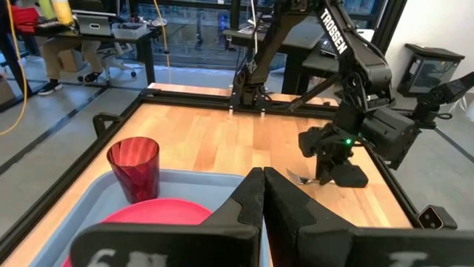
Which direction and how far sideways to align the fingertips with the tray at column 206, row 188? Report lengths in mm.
That's 82 millimetres to the left.

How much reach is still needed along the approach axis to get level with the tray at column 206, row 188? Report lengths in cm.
About 34.8 centimetres.

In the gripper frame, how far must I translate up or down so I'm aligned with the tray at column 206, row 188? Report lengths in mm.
The gripper should go 226 millimetres down.

